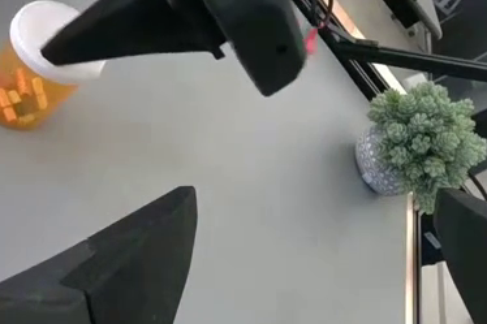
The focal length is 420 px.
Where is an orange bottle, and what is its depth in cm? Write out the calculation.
Position in the image: (22, 89)
Edge pixels: (9, 35), (63, 102)
Size in the image = √((63 - 9)² + (102 - 35)²) = 86 px
Actual size ≈ 4.0 cm
Depth = focal length · actual size / size in the image = 420 · 4.0 / 86 = 19.5 cm
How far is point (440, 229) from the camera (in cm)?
10.4
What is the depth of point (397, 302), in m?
0.463
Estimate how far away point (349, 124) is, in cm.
55.9
